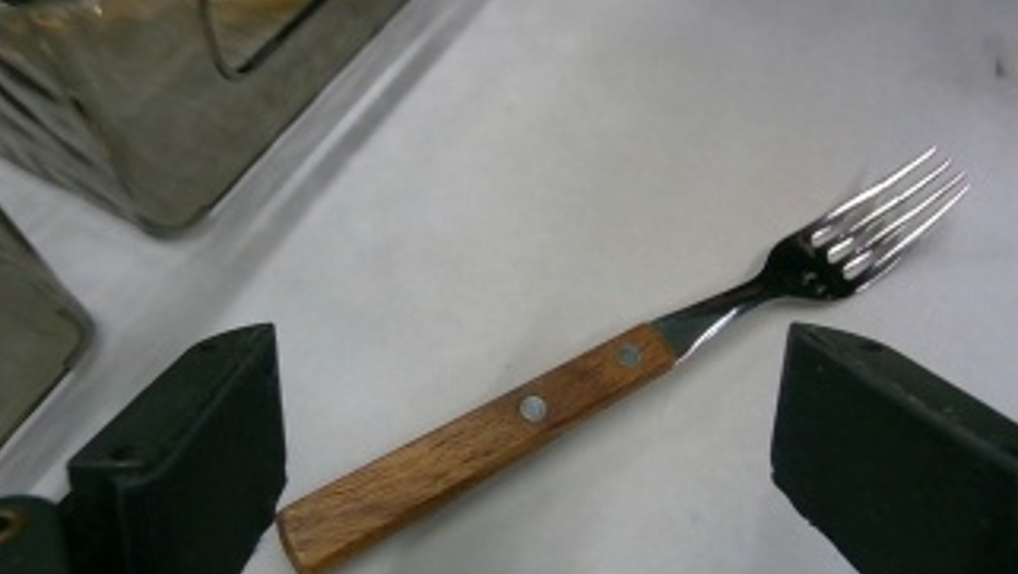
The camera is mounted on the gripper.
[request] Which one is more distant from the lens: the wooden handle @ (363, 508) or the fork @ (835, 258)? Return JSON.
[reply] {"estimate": "fork"}
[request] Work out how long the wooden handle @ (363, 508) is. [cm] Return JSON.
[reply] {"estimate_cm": 10}
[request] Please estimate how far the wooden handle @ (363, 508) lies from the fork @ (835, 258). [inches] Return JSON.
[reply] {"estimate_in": 6}
